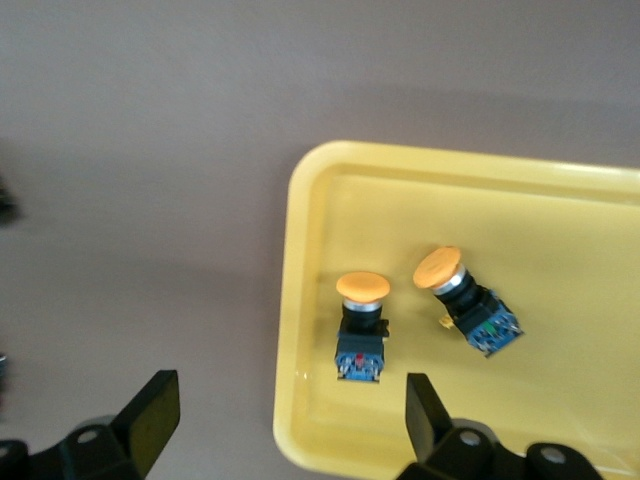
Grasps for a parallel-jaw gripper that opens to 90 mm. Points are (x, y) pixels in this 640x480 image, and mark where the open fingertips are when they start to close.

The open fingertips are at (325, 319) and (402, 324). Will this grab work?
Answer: Yes

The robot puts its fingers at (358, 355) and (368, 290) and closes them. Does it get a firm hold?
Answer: No

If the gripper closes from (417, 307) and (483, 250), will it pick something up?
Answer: Yes

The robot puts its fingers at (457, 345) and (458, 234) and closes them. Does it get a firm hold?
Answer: Yes

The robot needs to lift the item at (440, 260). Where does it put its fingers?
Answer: [[427, 322], [496, 270]]

